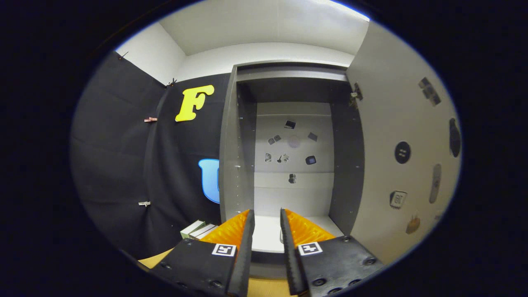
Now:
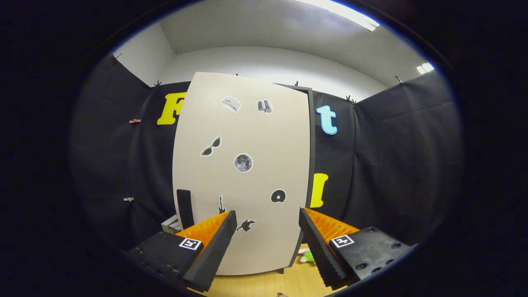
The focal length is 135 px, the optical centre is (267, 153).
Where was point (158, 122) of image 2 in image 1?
[176, 118]
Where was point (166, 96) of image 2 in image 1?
[184, 92]
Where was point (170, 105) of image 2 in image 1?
[189, 100]
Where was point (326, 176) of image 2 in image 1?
hidden
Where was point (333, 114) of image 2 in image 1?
hidden
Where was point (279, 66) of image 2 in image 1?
[302, 56]
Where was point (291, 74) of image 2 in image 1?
hidden
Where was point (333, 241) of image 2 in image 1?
on the gripper
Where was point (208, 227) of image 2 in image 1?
on the gripper
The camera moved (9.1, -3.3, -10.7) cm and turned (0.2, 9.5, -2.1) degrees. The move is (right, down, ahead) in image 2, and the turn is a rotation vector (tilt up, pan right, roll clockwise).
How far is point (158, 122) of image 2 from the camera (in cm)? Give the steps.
Match in image 1: (176, 118)
Lens distortion: too large to triangulate
Depth ≈ 82.4 cm
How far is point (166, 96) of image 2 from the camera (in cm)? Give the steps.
Match in image 1: (184, 92)
Lens distortion: too large to triangulate
Depth ≈ 84.9 cm
